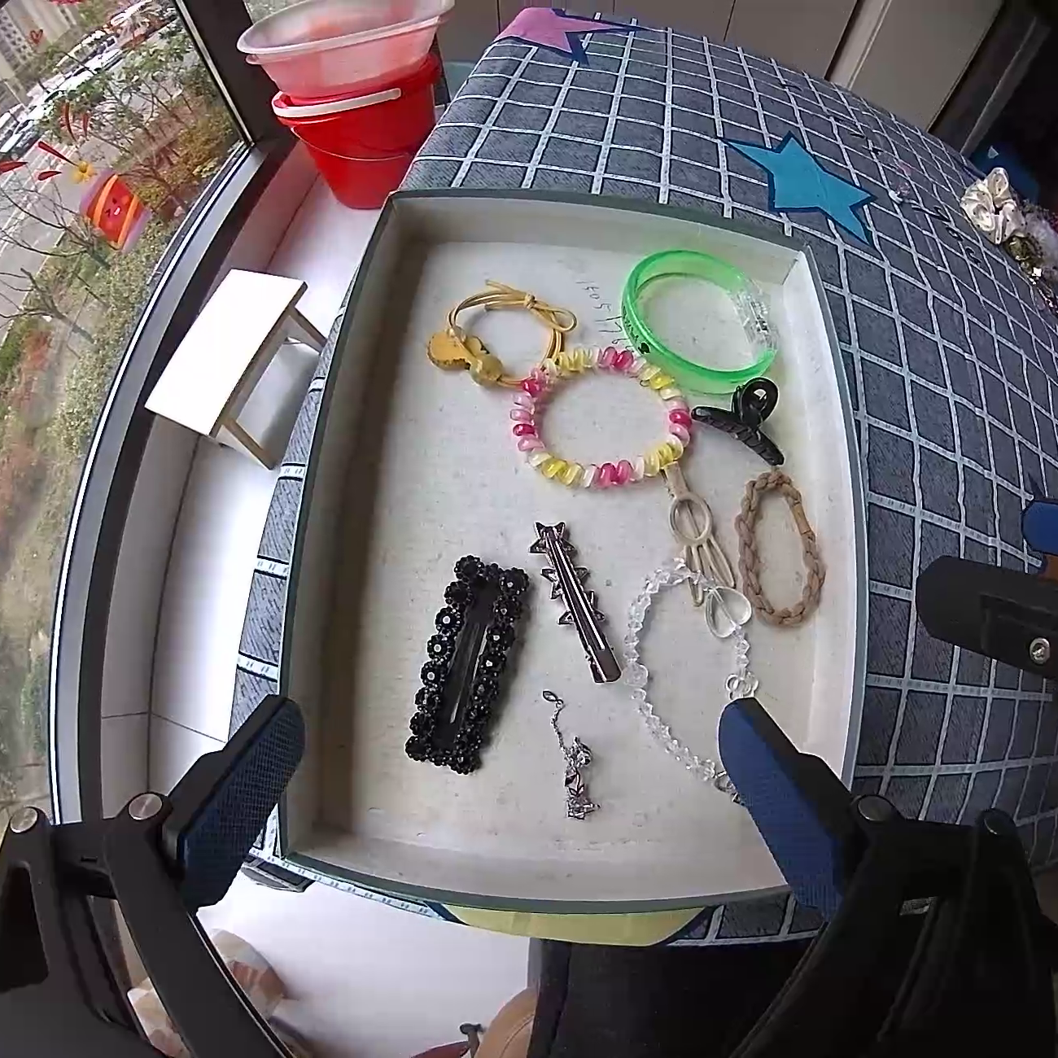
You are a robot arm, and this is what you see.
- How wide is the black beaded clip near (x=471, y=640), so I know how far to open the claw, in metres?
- 0.028 metres
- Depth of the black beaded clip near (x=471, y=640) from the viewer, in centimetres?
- 18.5 centimetres
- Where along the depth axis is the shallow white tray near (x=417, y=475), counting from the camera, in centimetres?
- 20.2 centimetres
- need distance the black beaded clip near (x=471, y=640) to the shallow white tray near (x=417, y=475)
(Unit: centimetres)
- 7.1 centimetres
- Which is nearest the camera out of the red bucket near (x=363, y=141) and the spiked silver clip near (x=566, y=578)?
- the spiked silver clip
